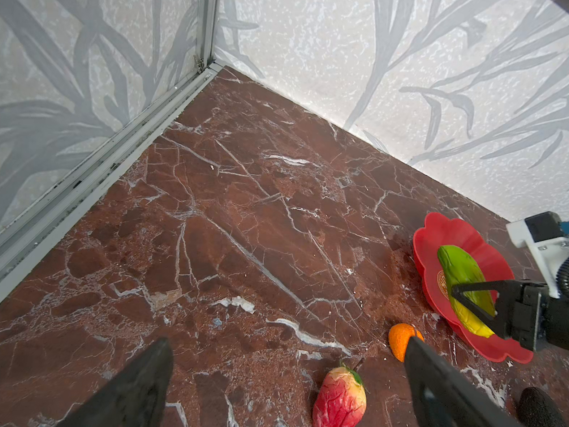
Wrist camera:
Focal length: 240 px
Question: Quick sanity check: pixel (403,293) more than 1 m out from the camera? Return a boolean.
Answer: false

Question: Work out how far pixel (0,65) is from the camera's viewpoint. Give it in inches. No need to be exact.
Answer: 10 in

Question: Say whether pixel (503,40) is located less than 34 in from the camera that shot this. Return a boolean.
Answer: true

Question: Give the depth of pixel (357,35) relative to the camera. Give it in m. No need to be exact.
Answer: 0.51 m

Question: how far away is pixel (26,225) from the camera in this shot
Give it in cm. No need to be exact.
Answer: 31 cm

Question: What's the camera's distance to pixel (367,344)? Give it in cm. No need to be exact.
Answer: 35 cm

